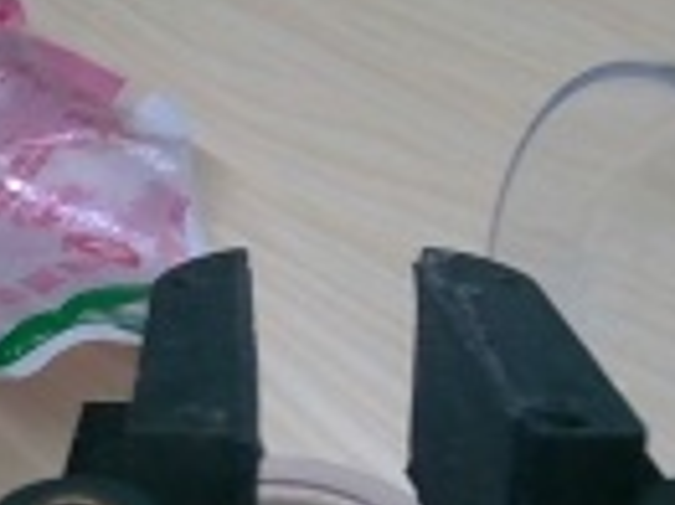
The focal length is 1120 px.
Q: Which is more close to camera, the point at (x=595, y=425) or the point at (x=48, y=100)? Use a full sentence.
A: When the point at (x=595, y=425) and the point at (x=48, y=100) are compared by distance to the camera, the closer is the point at (x=595, y=425).
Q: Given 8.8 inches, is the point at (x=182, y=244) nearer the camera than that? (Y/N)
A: N
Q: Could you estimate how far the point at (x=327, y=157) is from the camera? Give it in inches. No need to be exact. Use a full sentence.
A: The camera is separated from the point at (x=327, y=157) by 17 inches.
